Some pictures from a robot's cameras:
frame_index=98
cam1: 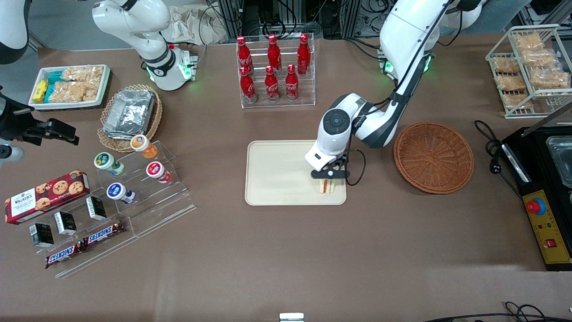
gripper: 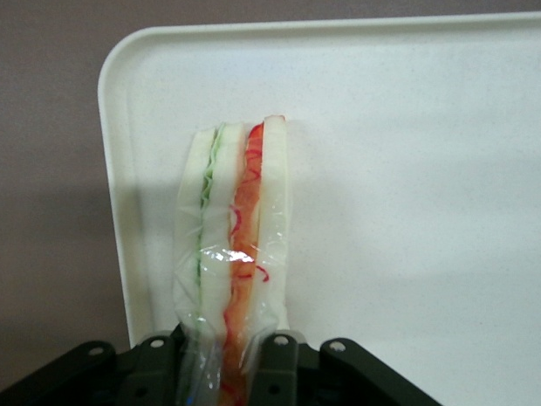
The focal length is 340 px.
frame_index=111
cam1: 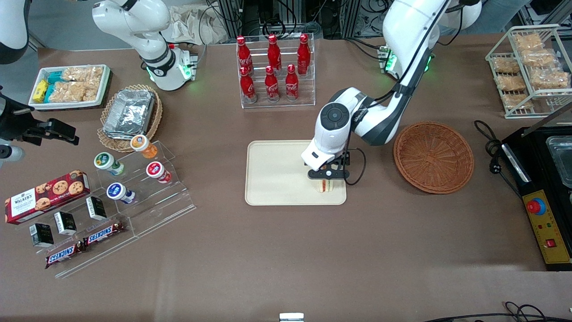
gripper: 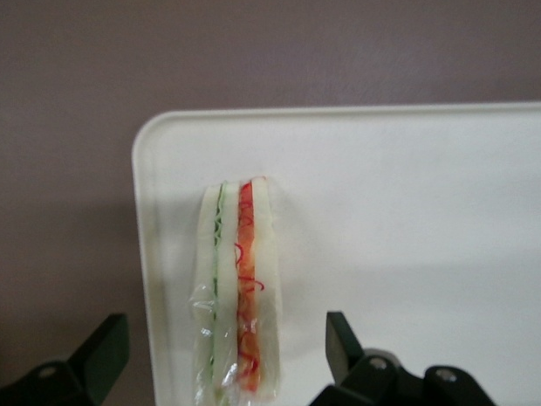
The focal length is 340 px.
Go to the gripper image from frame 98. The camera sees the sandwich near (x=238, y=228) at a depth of 14.5 cm.
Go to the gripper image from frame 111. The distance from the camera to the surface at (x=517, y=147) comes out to 25.2 cm.
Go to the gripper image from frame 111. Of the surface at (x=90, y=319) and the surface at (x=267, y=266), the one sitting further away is the surface at (x=90, y=319).
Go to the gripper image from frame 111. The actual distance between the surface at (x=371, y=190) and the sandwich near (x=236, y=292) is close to 12.8 cm.
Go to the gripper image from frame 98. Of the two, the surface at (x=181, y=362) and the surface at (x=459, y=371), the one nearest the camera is the surface at (x=181, y=362).
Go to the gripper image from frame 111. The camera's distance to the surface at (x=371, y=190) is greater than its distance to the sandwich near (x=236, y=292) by 5.0 cm.
